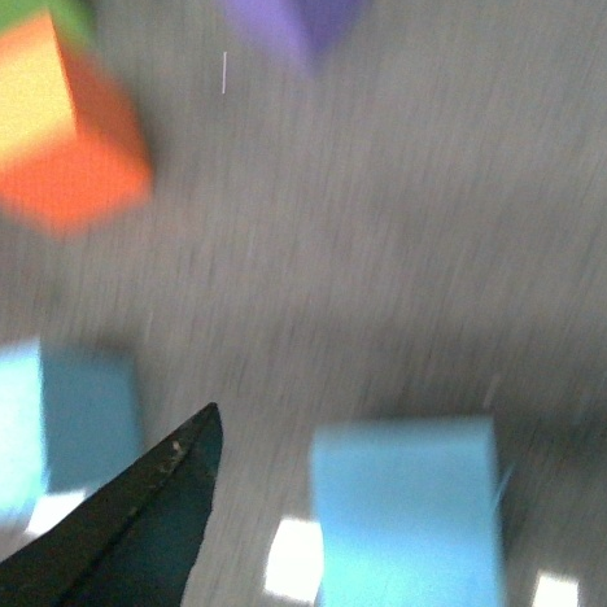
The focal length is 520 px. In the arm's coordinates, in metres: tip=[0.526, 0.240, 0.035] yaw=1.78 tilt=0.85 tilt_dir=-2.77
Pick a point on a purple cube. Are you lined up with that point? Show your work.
Purple cube: at (296, 22)
Spot straight below the gripper: (433, 435)
Gap right in the image ≈ -0.058 m
Gap up in the image ≈ 0.182 m
Image right, in the arm's axes = (cos(yaw), sin(yaw)) = (cos(1.78), sin(1.78)) = (-0.208, 0.978)
Image up, in the arm's axes = (-sin(yaw), cos(yaw)) = (-0.978, -0.208)
Move = gap right × image right + gap up × image up = -0.058 × (-0.208, 0.978) + 0.182 × (-0.978, -0.208) = (-0.166, -0.095) m
Goal = tip + move = (0.526, 0.240) + (-0.166, -0.095) = (0.360, 0.145) m
Length of the move = √((-0.166)² + (-0.095)²) = 0.191 m
Lined up (within 0.02 m)? 0.191 ≥ 0.02, so no
